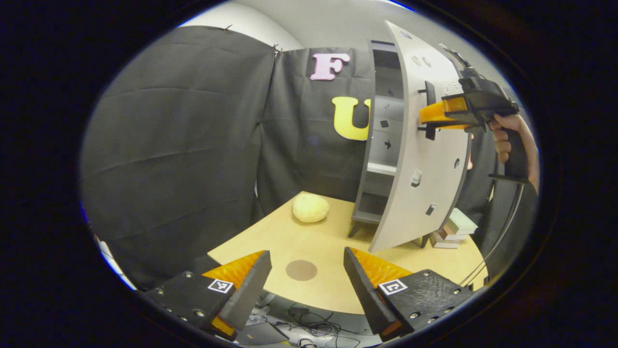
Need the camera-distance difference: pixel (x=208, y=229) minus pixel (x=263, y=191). Around -33.6 cm.
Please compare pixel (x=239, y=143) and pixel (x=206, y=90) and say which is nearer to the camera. Pixel (x=206, y=90).
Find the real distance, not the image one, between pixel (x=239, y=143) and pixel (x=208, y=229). Around 69.7 cm.
